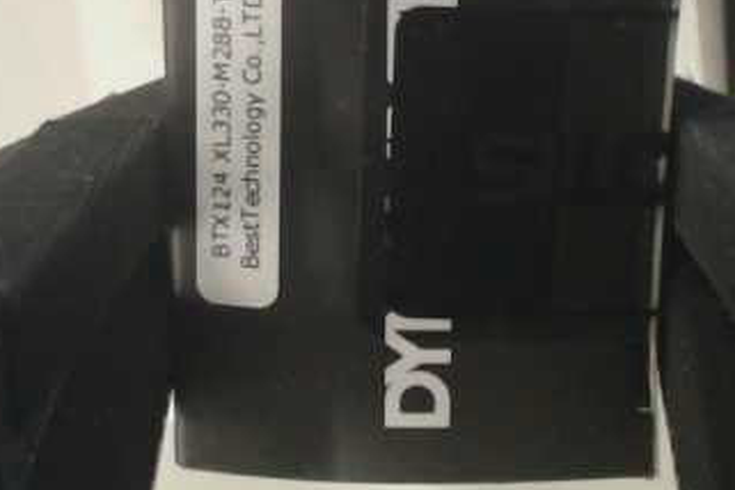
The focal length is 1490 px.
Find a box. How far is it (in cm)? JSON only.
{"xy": [422, 35], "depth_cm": 12.9}
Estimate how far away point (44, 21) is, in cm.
25.8
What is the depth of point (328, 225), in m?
0.13
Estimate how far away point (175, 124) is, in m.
0.13
